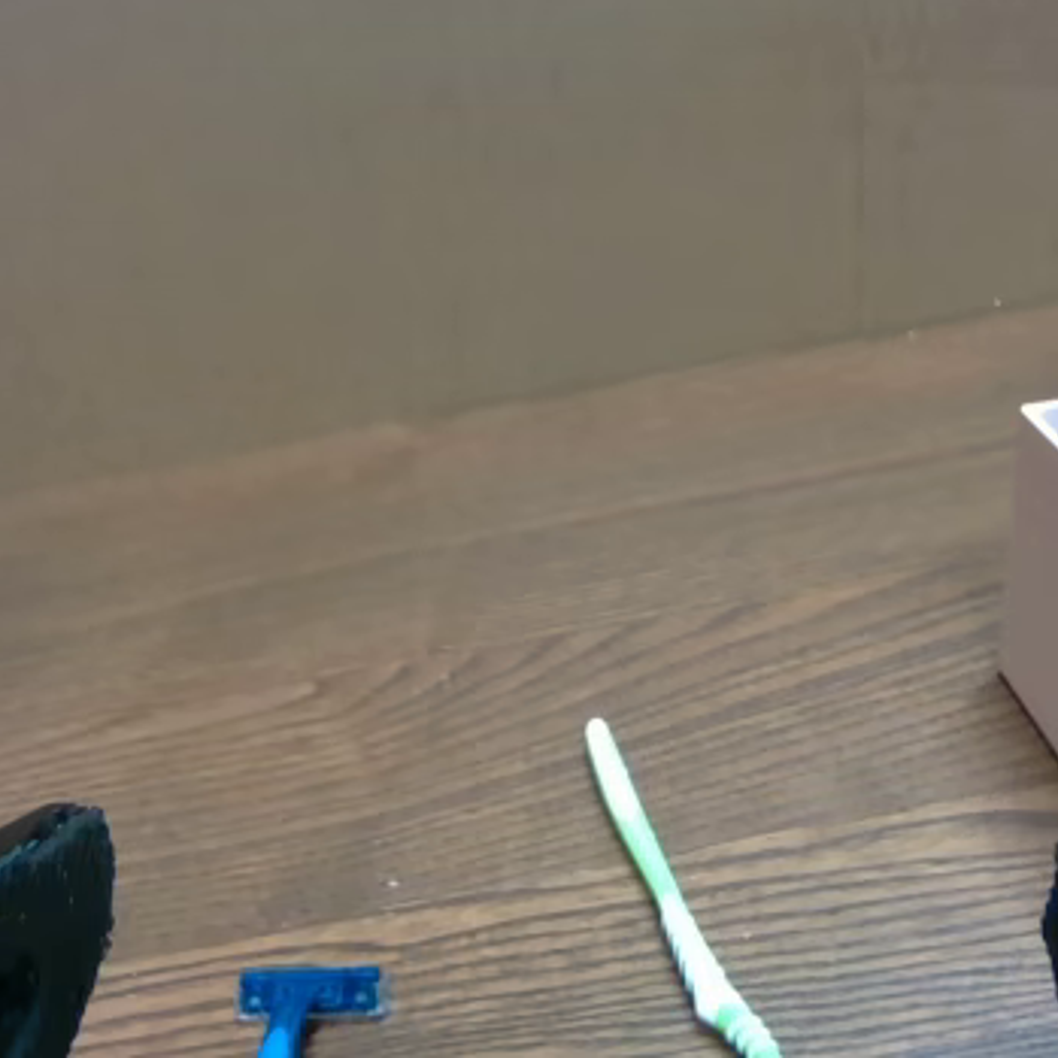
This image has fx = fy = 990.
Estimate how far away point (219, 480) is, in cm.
58.0
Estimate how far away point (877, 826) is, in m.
0.30
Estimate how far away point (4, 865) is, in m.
0.08
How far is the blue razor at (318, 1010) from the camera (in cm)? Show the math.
Real span ~ 4.1 cm
Endpoints: (241, 1013), (383, 1009)
Span in pixels = sqrt((383 - 241)**2 + (1013 - 1009)**2) = 142 px
Distance = focal length * real span / span in pixels = 990 * 4.1 / 142 = 28.6 cm
